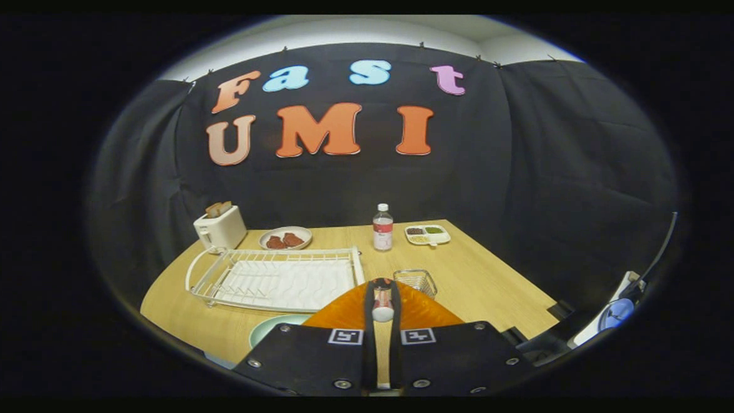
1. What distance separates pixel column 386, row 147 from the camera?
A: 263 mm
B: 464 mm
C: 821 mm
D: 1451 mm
C
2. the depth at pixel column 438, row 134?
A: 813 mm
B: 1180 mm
A
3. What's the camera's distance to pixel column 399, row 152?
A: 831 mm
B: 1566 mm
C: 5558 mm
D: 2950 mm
A
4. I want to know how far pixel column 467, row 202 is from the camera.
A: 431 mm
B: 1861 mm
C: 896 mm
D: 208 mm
C
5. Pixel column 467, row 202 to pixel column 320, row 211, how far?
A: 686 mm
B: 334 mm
A
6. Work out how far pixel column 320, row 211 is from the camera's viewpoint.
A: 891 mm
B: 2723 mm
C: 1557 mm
A
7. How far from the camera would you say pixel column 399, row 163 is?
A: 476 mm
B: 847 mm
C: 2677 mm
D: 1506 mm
B
